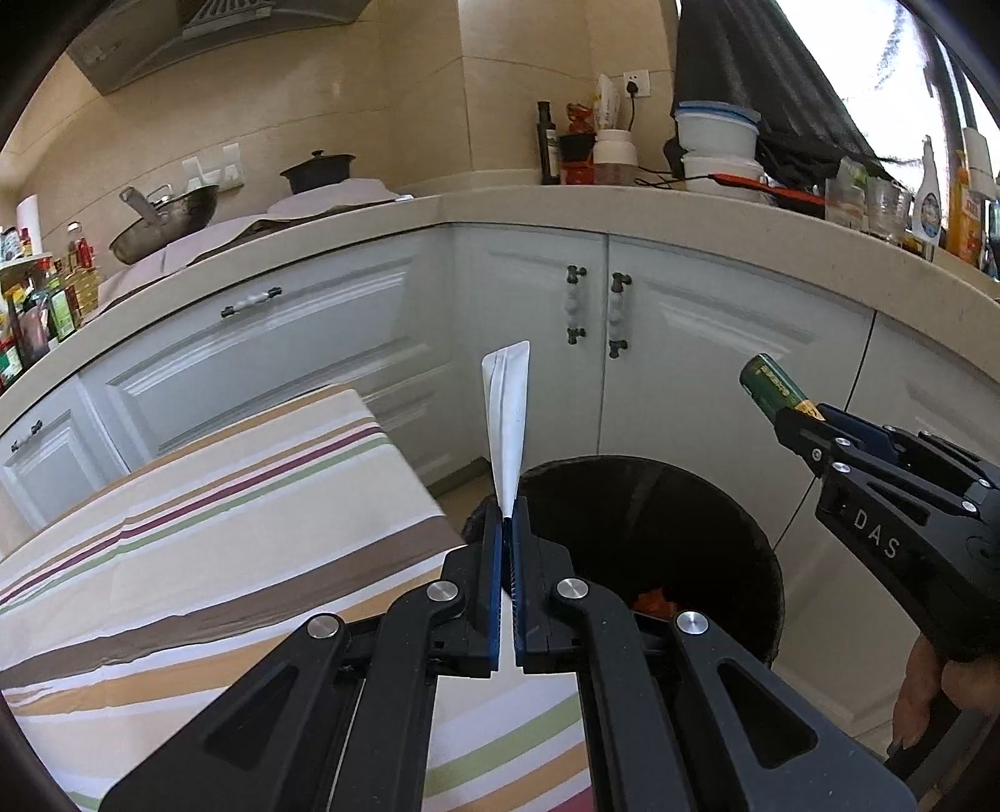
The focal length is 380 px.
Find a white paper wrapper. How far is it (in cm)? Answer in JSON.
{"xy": [505, 368], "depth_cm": 15.8}
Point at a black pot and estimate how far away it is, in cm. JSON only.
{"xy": [324, 170], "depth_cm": 70.1}
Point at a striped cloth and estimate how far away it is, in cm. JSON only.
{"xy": [279, 525], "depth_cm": 23.1}
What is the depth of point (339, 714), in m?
0.052
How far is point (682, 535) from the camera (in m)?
0.350
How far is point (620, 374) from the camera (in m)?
0.538
